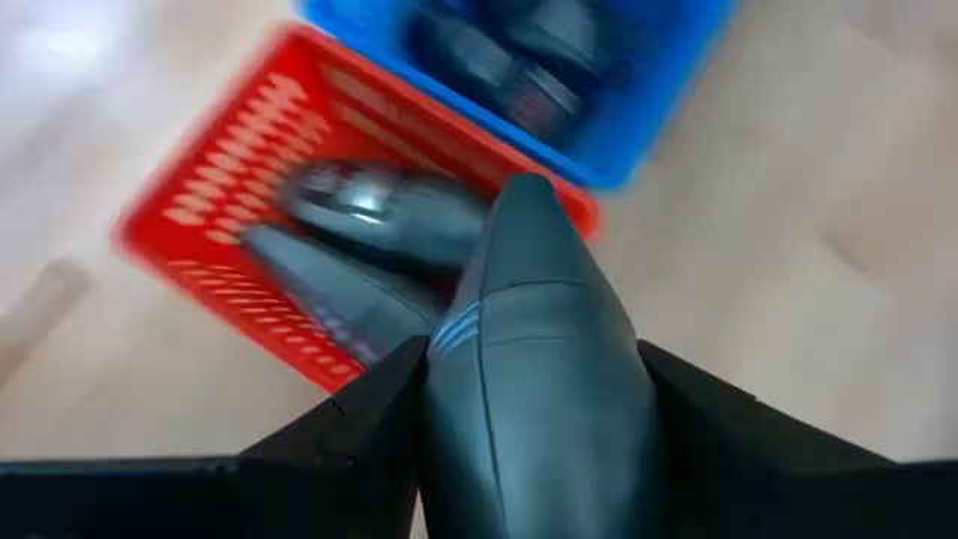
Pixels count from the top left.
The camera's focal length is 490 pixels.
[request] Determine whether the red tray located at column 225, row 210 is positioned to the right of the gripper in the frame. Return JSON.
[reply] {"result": false}
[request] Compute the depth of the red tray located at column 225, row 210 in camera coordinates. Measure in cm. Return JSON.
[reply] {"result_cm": 21.1}
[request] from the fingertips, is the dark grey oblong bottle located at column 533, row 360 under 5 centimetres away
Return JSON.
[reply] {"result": true}
